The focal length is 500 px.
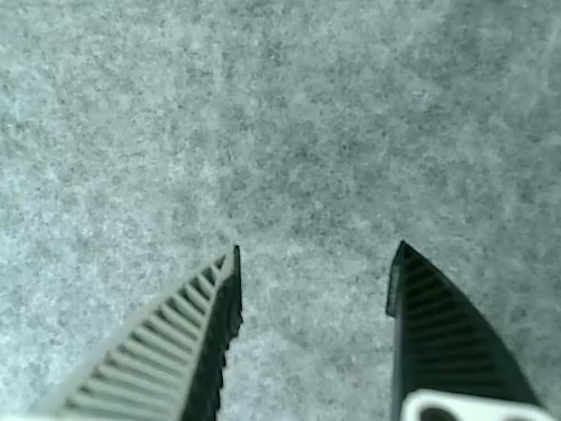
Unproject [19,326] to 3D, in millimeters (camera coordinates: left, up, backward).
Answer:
(79, -35, -158)

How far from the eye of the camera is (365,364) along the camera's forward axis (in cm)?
15.3

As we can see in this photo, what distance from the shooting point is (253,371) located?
15.6cm

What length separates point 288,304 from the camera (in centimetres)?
15.0

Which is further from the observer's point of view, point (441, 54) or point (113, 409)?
point (441, 54)

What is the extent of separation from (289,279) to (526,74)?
8.6 cm

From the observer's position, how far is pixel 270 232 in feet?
0.479

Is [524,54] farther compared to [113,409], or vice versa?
[524,54]

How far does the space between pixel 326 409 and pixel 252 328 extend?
34mm

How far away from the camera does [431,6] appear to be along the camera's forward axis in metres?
0.128

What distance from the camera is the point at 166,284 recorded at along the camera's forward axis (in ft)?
0.497

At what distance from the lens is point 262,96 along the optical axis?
0.137m

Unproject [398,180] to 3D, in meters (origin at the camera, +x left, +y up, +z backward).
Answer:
(-0.033, 0.008, -0.140)

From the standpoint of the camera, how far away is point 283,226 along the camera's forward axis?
0.477ft

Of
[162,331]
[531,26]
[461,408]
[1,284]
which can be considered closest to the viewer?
[461,408]

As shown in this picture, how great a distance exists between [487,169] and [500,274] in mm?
31

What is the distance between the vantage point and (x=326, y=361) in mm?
153

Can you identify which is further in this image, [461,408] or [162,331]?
[162,331]

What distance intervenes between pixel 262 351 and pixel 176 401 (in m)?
0.077

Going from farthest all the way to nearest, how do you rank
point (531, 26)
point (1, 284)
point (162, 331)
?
point (1, 284) > point (531, 26) > point (162, 331)

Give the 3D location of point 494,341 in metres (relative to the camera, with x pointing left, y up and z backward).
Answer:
(-0.039, -0.024, -0.091)

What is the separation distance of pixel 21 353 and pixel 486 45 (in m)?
0.162

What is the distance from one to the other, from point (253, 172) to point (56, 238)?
6.2 cm
